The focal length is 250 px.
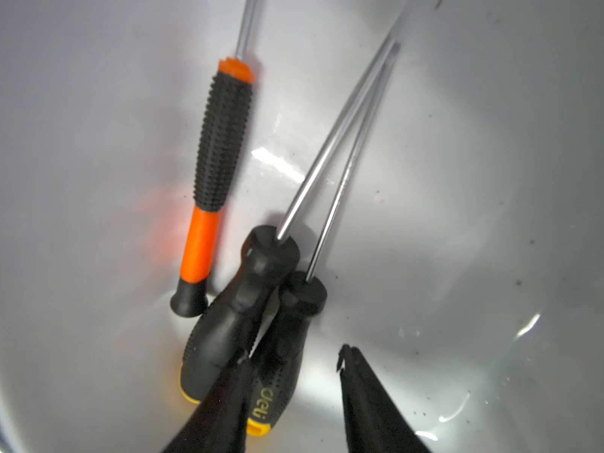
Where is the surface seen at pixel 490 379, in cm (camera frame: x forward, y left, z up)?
(11.7, -8.3, -6.3)

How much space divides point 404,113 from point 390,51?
2.0 cm

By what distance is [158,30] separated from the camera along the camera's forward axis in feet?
0.240

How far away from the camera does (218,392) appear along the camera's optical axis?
0.253 ft

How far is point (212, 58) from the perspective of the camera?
0.284 ft

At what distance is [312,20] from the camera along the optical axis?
3.29 inches

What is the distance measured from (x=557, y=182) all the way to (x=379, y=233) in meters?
0.065

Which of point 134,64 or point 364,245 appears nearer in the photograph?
point 134,64

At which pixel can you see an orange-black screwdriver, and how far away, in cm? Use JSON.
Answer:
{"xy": [221, 149], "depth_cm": 8.7}

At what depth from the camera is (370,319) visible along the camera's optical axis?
0.384ft

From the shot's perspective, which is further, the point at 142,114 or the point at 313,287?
the point at 313,287

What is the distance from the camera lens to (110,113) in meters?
0.070

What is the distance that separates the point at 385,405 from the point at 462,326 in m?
0.062

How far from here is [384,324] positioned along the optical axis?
0.117 meters

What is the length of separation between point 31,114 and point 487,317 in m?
0.162

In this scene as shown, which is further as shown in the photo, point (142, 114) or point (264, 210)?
point (264, 210)

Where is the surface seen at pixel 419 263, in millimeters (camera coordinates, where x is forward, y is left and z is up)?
(106, -48, -14)

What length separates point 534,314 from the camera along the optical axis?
10.7cm
